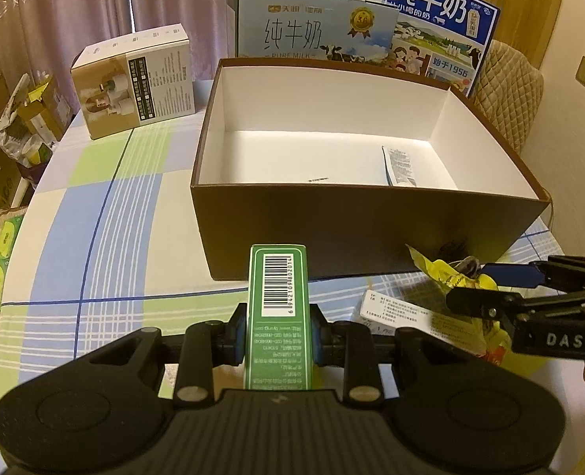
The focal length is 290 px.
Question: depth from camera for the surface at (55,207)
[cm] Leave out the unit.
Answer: 29.3

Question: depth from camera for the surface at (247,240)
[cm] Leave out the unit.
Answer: 21.7

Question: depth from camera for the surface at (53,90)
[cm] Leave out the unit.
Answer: 61.7

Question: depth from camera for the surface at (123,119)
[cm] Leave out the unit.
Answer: 37.8

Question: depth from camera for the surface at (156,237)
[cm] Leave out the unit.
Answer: 28.8

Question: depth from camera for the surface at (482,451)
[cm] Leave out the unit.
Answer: 3.6

